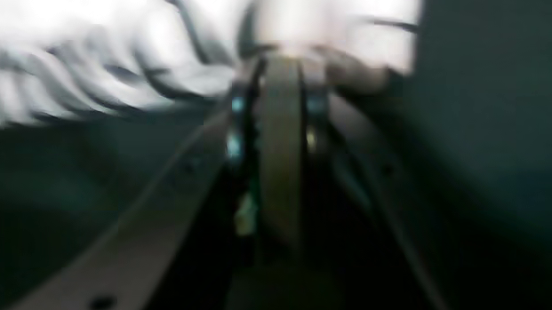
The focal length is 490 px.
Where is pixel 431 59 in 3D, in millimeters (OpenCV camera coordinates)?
(51, -32, 158)

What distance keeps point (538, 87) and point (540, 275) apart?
6.0 centimetres

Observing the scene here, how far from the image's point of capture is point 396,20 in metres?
0.16

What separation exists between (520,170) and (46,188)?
236 mm

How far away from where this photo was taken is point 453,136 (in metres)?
0.16

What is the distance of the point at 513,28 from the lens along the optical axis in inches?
5.67

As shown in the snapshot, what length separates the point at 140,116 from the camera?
0.748ft

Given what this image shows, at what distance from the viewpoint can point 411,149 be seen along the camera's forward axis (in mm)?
165

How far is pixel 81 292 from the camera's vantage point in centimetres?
6.2

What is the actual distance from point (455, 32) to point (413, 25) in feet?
0.04

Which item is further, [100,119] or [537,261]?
[100,119]

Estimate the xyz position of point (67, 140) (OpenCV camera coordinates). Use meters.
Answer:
(-0.109, -0.008, 0.258)

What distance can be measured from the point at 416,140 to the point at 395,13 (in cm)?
4.3

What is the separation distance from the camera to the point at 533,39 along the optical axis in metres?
0.14

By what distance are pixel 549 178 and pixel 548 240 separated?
0.02 metres

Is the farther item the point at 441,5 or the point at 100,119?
the point at 100,119

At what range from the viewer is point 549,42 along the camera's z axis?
0.458ft

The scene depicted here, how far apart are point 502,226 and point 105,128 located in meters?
0.18

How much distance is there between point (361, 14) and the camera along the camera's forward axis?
15.9cm

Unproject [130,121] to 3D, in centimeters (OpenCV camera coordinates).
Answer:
(-6.9, -1.6, 23.2)
